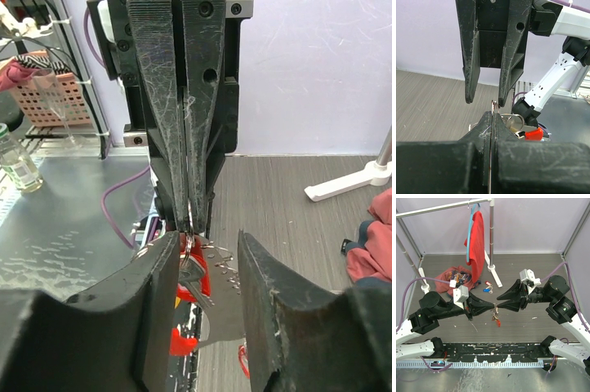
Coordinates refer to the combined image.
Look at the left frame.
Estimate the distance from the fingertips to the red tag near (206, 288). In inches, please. approx 1.8 in
